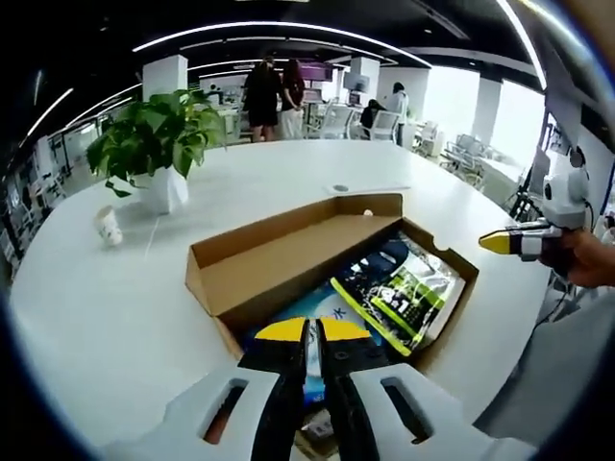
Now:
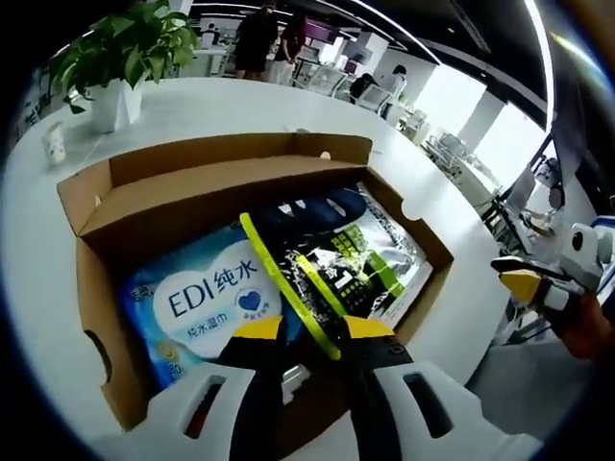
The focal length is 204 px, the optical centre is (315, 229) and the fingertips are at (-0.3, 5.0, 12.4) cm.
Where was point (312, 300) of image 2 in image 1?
[386, 323]
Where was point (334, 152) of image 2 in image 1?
[374, 209]
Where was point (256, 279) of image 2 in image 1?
[347, 319]
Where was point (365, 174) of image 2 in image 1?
[402, 223]
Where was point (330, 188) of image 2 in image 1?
[380, 243]
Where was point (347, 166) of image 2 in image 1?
[388, 222]
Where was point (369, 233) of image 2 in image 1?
[414, 270]
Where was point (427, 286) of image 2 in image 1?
[461, 296]
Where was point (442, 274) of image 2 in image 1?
[471, 284]
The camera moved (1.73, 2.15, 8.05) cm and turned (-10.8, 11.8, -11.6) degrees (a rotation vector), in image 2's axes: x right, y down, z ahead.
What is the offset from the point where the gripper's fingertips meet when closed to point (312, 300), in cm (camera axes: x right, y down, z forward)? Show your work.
In image 1: (386, 323)
Lens distortion: too large to triangulate
Depth by eye ≈ 13.4 cm
Right of the camera ≈ -0.2 cm
Down from the camera ≈ 4.9 cm
From the fingertips = (right, down, depth) - fingertips = (-0.2, 4.9, 13.4) - (-0.3, 5.0, 12.4) = (0.1, -0.1, 1.0) cm
Between the fingers? maybe
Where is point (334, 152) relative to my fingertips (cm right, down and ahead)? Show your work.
In image 1: (374, 209)
Lens distortion: too large to triangulate
Depth by eye ≈ 27.6 cm
Right of the camera ≈ 2.8 cm
Down from the camera ≈ -11.0 cm
From the fingertips = (right, down, depth) - fingertips = (2.8, -11.0, 27.6) - (-0.3, 5.0, 12.4) = (3.1, -16.0, 15.2) cm
Between the fingers? no
